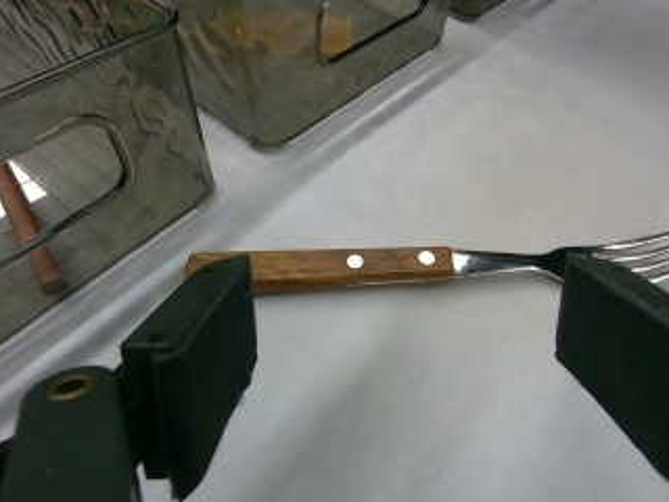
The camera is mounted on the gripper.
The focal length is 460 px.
Taking depth into account, the surface at 147,406 and the fork at 348,268 are 4.1 inches apart.
distance from the surface at 362,346 to the surface at 297,116 is roughly 4.4 inches
Looking through the camera, the surface at 381,438 is about 5.6 inches away.
The estimated depth of the surface at 147,406 from the camera is 2.7 inches.
The distance between the lens and the surface at 379,358 is 6.2 inches.
Between the surface at 565,482 and the surface at 665,76, the nearer to the camera turns out to be the surface at 565,482.
The picture puts the fork at 348,268 at a depth of 6.6 inches.
The camera sees the surface at 297,116 at a depth of 8.4 inches.
